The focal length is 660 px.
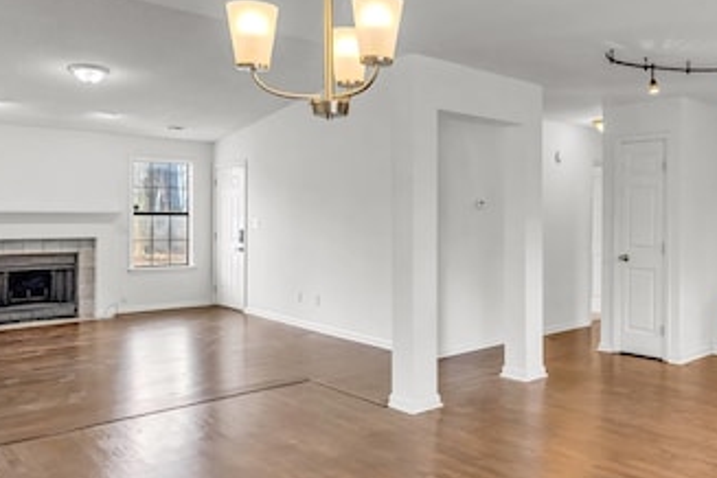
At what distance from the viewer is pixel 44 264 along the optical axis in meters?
9.14

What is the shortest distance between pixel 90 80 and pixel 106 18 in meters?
1.05

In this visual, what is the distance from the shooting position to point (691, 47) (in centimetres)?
409

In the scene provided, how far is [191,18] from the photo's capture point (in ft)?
16.9

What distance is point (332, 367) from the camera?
608 cm

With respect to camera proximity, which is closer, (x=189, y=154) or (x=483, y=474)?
(x=483, y=474)

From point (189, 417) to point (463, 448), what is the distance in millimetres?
1962

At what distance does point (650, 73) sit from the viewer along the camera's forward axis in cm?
491

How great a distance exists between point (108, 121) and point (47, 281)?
2.26 meters

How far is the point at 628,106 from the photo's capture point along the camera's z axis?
611 centimetres

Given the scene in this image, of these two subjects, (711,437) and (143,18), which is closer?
(711,437)

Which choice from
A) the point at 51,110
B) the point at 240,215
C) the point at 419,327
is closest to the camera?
the point at 419,327

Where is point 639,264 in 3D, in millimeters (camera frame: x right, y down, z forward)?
(2727, 244, 6060)

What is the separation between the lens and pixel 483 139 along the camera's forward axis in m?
6.39

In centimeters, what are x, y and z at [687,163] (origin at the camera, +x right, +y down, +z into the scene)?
(308, -71, 576)

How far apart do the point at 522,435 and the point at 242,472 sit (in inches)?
65.6

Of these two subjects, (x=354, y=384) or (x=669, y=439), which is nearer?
(x=669, y=439)

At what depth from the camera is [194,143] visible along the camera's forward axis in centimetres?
1014

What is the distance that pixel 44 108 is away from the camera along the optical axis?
7893 millimetres

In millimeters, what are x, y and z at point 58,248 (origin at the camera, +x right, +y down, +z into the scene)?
(-3745, 115, 9174)

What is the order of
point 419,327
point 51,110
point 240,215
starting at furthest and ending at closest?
1. point 240,215
2. point 51,110
3. point 419,327

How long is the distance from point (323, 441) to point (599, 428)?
1.75m

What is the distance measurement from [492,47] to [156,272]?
6.89 metres
